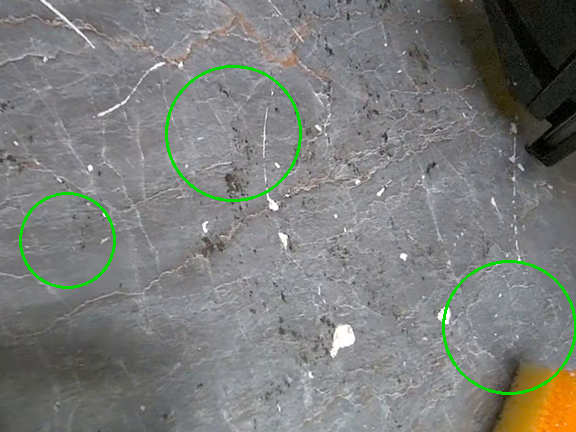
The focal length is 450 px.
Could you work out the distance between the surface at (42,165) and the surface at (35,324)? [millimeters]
Around 44 millimetres.
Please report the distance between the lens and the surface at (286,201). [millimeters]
Around 169 millimetres.
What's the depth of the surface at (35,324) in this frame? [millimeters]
Around 111 millimetres.
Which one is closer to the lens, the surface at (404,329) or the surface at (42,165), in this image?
The surface at (42,165).
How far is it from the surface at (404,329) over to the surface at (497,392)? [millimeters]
Around 50 millimetres.
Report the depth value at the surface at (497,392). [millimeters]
Around 198 millimetres.
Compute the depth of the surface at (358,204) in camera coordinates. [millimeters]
Around 188 millimetres.
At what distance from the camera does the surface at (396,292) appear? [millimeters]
Around 185 millimetres.
